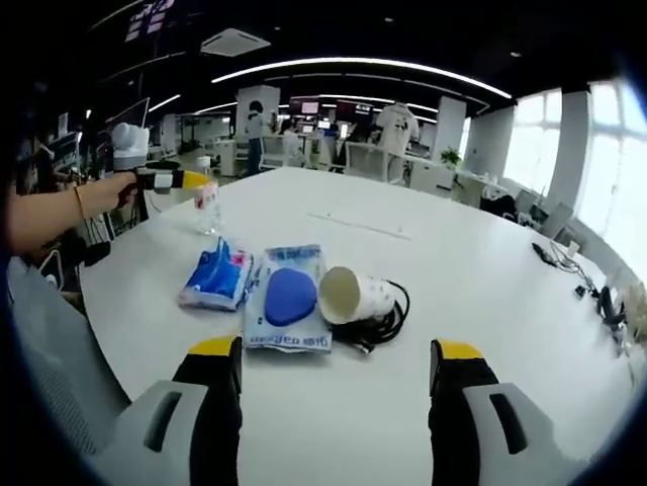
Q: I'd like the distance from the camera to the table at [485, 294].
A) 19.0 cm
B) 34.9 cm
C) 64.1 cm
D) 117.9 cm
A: B
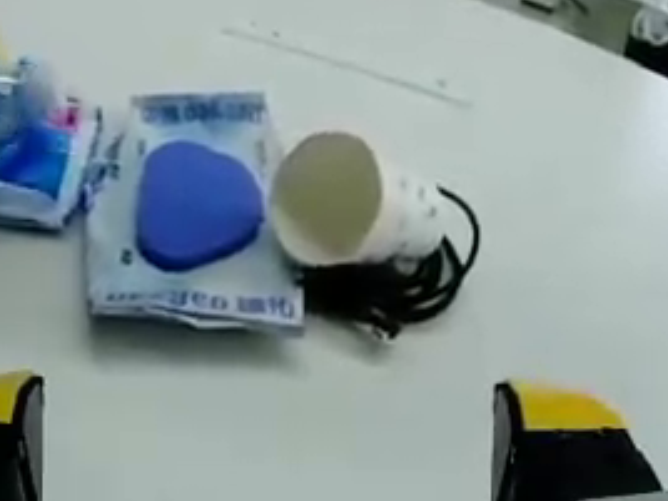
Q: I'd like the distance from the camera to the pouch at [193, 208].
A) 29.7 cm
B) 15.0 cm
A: A
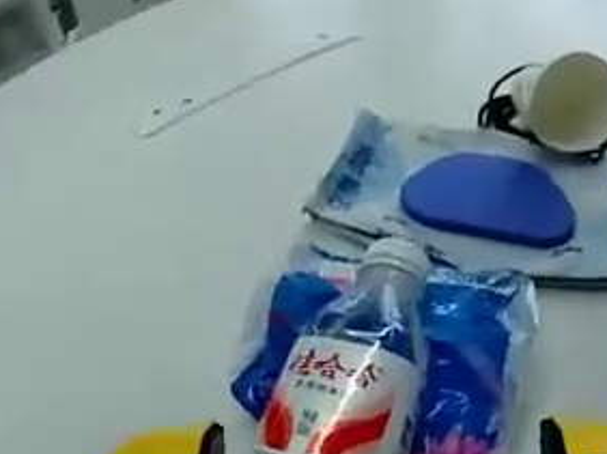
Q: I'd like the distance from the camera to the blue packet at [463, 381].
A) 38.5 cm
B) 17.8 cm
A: B
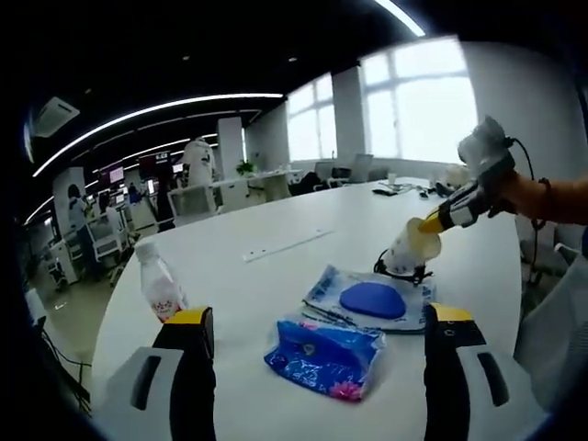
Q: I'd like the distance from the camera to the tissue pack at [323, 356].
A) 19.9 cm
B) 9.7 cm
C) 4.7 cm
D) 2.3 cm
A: A
